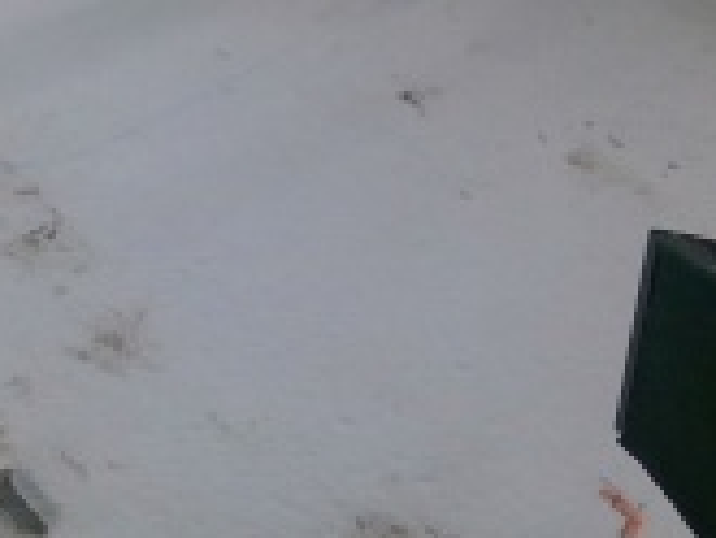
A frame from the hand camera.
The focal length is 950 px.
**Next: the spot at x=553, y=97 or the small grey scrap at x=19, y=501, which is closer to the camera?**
The small grey scrap at x=19, y=501.

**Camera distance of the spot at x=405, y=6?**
13 inches.

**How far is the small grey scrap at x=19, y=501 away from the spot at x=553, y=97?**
8 inches.

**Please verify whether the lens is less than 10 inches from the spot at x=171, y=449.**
Yes.

